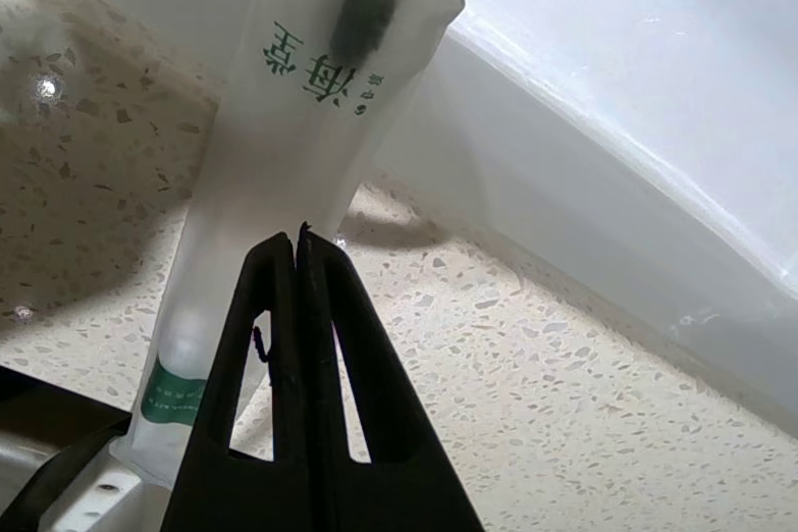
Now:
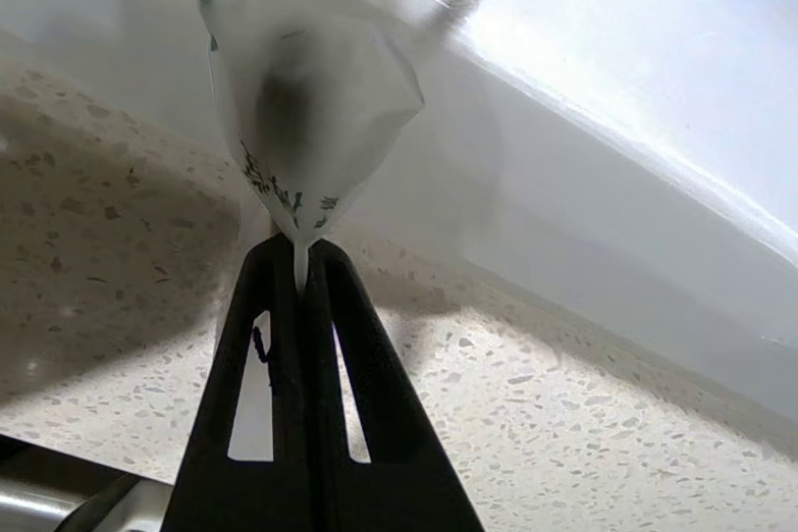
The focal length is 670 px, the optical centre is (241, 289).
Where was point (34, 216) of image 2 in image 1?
[49, 117]
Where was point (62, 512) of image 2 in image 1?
[35, 462]
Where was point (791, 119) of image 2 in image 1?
[724, 103]
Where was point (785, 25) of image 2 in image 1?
[720, 14]
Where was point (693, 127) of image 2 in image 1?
[640, 107]
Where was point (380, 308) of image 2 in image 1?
[363, 225]
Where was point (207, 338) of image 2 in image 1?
[201, 254]
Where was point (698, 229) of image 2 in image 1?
[643, 202]
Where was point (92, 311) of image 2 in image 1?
[94, 222]
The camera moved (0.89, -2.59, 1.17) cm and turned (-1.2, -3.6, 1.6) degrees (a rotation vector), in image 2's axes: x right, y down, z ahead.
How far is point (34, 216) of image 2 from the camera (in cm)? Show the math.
In image 1: (49, 117)
Lens distortion: small
Without the rotation = (49, 117) rotated by (1.2, 3.6, -1.6) degrees = (88, 110)
Parallax in y = 110 − 216 = -106 px
Pixels from centre = 110 − 289 = -179 px
Depth = (focal length × move down − pixels from centre × move ahead) / parallax = (670 × (-2.59) − (-179) × 1.17) / (-106) = (-1735.3 − (-209.43)) / (-106) = -1525.87 / (-106) = 14.4 cm
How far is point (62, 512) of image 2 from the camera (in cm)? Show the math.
In image 1: (35, 462)
Lens distortion: small
Without the rotation = (35, 462) rotated by (1.2, 3.6, -1.6) degrees = (86, 449)
Parallax in y = 449 − 512 = -63 px
Pixels from centre = 449 − 289 = 160 px
Depth = (focal length × move down − pixels from centre × move ahead) / parallax = (670 × (-2.59) − 160 × 1.17) / (-63) = (-1735.3 − 187.2) / (-63) = -1922.5 / (-63) = 30.5 cm
